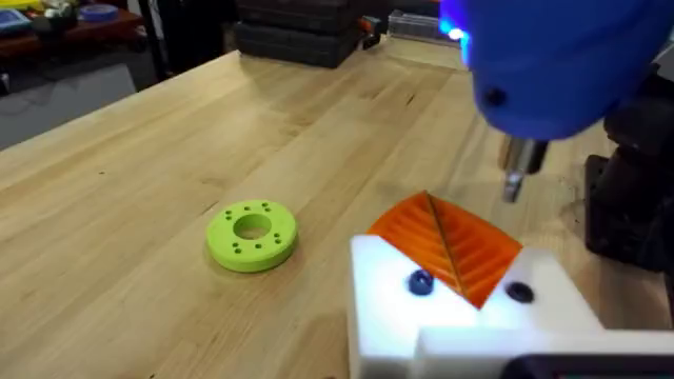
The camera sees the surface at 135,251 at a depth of thirty-eight centimetres.
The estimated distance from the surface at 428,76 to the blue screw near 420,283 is seventy-two centimetres.
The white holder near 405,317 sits ten centimetres from the camera.
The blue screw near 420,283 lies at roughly eleven centimetres from the camera.
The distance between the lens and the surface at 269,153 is fifty-three centimetres.
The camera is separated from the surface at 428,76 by seventy-six centimetres.
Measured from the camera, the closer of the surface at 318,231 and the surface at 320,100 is the surface at 318,231.
